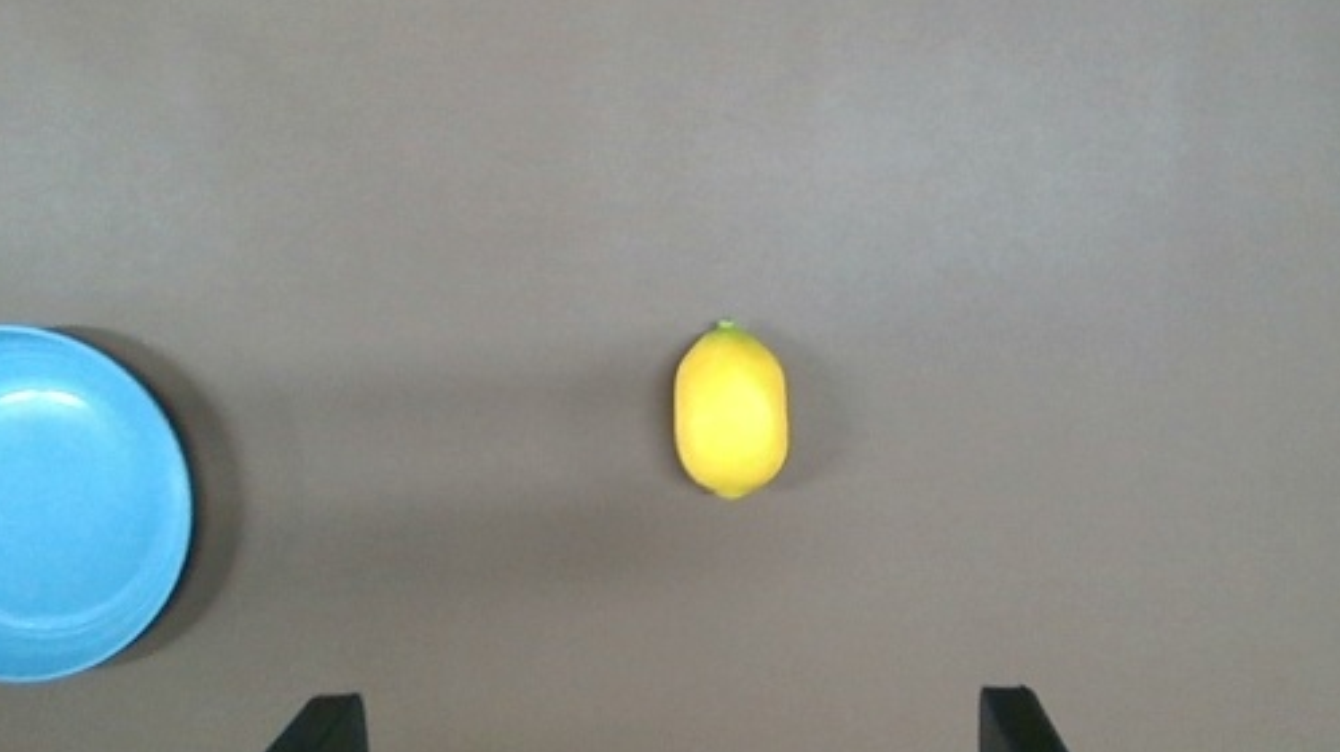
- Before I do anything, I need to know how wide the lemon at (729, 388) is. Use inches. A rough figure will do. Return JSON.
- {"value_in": 2}
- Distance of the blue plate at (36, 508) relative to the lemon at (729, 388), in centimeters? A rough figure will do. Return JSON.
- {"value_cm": 40}
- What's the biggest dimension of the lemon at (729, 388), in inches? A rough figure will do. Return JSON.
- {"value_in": 4}
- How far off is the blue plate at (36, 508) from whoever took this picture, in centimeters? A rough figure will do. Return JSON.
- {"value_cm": 58}
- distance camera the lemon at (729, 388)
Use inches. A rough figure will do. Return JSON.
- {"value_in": 20}
